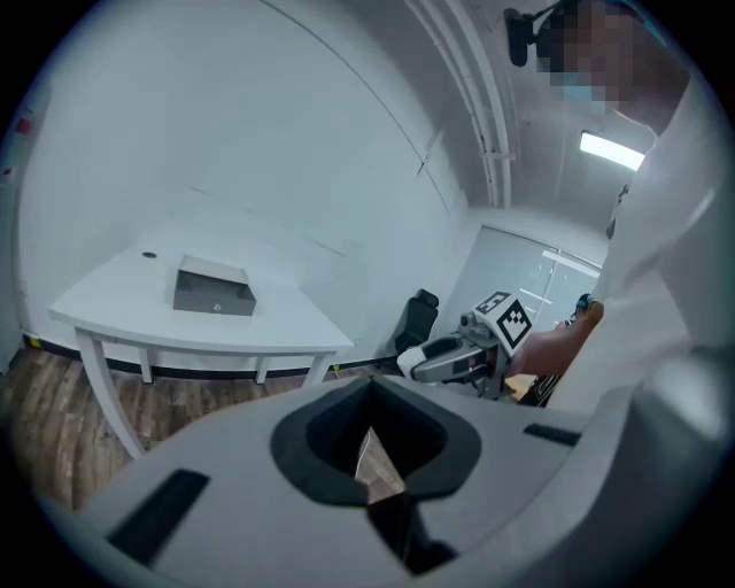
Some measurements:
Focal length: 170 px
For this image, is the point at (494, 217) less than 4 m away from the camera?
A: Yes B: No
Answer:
A
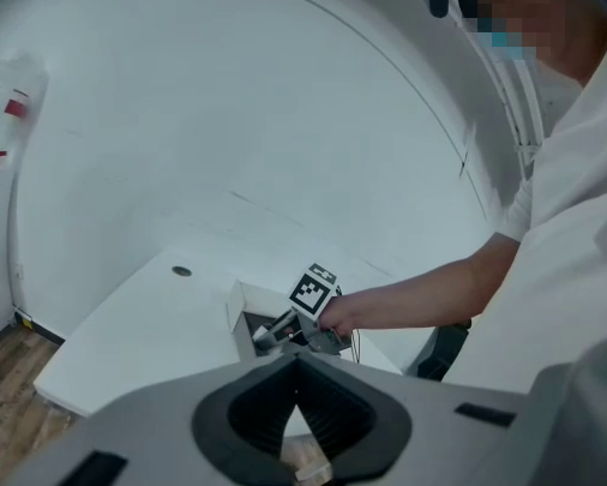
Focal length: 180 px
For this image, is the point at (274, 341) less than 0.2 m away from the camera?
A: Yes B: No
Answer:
B
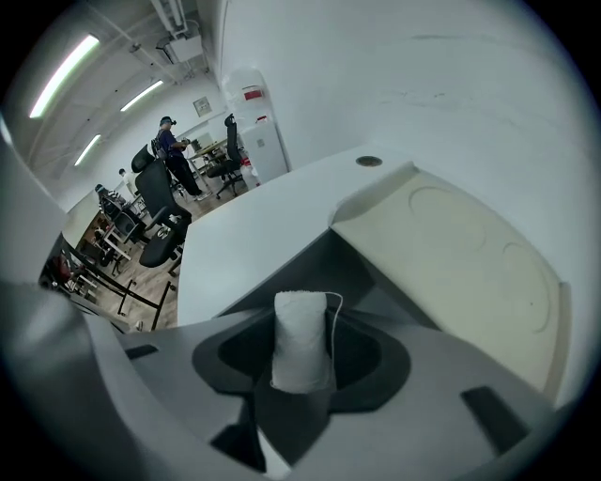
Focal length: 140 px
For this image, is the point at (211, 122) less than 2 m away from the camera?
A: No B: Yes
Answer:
A
